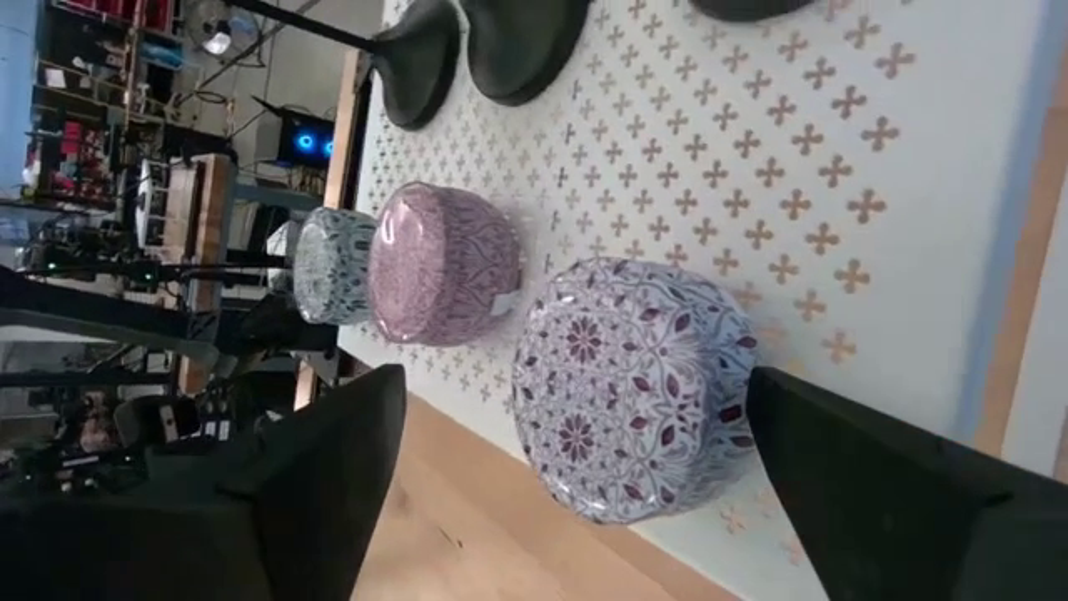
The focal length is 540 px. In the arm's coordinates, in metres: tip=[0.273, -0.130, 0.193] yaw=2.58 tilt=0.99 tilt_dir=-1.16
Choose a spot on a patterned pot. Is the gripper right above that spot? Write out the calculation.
Patterned pot: at (636, 353)
Spot straight below the gripper: (626, 388)
Error right in the picture: about 0.002 m
Error up in the picture: about 0.007 m
Picture right, in the arm's axes = (cos(yaw), sin(yaw)) = (cos(2.58), sin(2.58)) = (-0.846, 0.533)
Picture up, in the arm's axes = (-sin(yaw), cos(yaw)) = (-0.533, -0.846)
Move = error right * picture right + error up * picture up = 0.002 * (-0.846, 0.533) + 0.007 * (-0.533, -0.846) = (-0.005, -0.005) m
Goal = tip + move = (0.273, -0.130) + (-0.005, -0.005) = (0.268, -0.135) m
Distance to move = sqrt((-0.005)^2 + (-0.005)^2) = 0.007 m
Lined up (within 0.02 m)? 0.007 < 0.02, so yes
